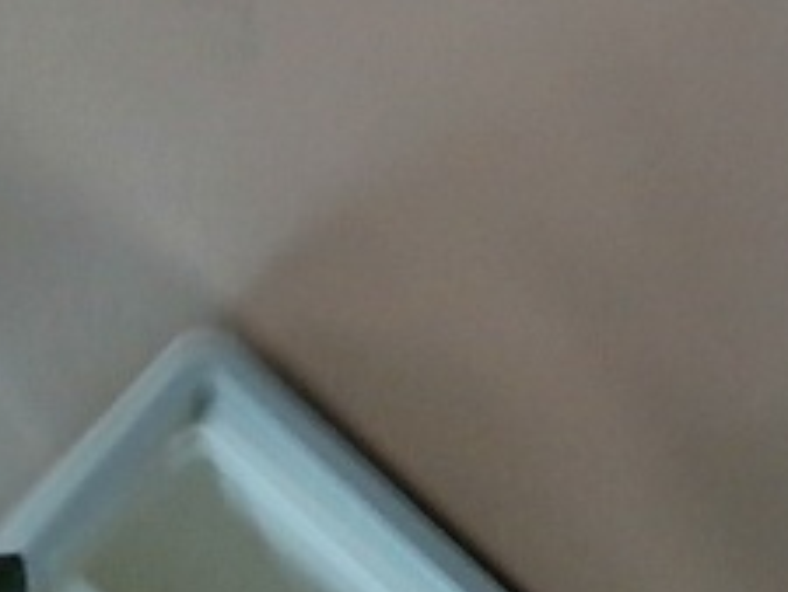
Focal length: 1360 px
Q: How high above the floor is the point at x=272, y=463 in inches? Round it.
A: 1 inch
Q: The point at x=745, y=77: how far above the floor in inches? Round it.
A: 0 inches
